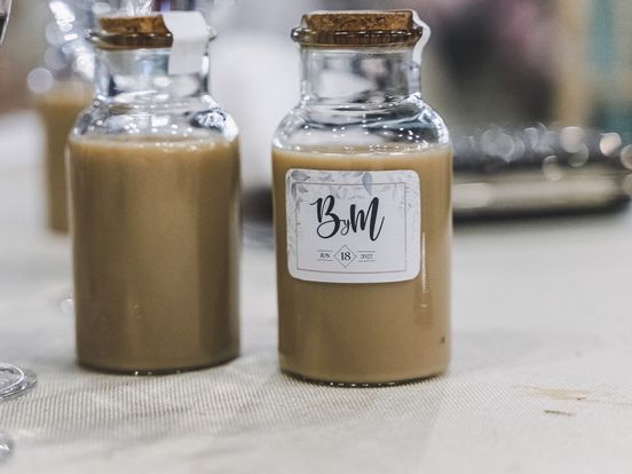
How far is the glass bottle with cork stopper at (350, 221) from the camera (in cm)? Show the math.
Edges: (359, 12), (359, 386)
True size ≈ 10.4 cm
Size in the image = 386 - 12 = 374 px
Focal length ≈ 1980 px
Depth = focal length × true size / size in the image = 1980 × 10.4 / 374 = 55.1 cm
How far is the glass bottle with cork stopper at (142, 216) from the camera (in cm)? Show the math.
Edges: (153, 12), (153, 375)
True size ≈ 10.5 cm
Size in the image = 375 - 12 = 363 px
Depth = focal length × true size / size in the image = 1980 × 10.5 / 363 = 57.3 cm
